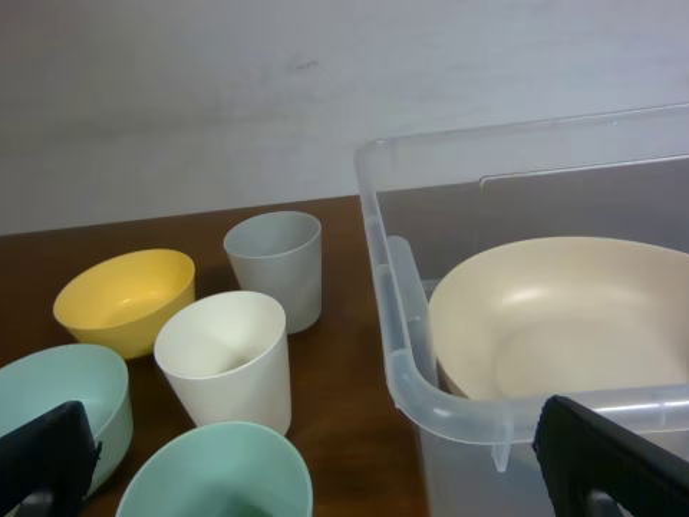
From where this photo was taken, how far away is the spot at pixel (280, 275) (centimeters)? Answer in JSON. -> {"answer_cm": 34.5}
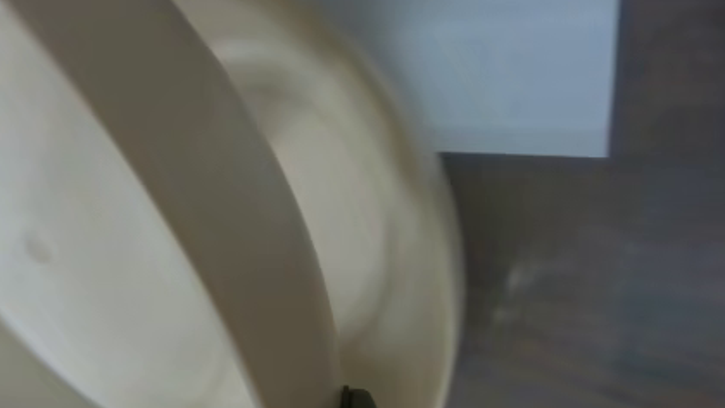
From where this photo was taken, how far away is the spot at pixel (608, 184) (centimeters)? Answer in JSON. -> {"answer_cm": 17.7}
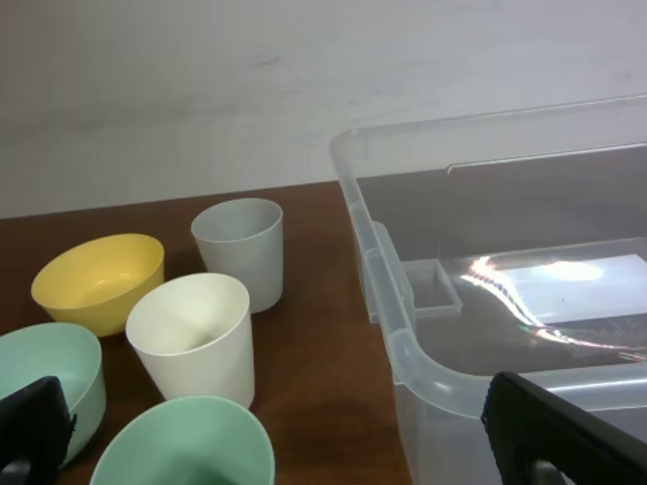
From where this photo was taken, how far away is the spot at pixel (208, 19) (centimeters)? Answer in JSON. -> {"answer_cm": 51.4}
